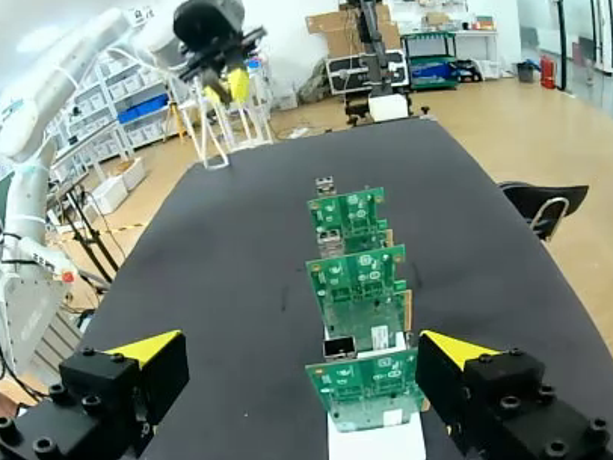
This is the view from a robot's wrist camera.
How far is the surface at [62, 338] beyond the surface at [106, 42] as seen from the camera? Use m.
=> About 0.107 meters.
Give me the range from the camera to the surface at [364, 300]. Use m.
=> About 0.228 meters.
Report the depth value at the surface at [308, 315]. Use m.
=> About 0.357 meters.
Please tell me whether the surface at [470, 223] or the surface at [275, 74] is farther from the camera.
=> The surface at [275, 74].
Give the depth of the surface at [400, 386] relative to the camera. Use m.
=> About 0.162 meters.
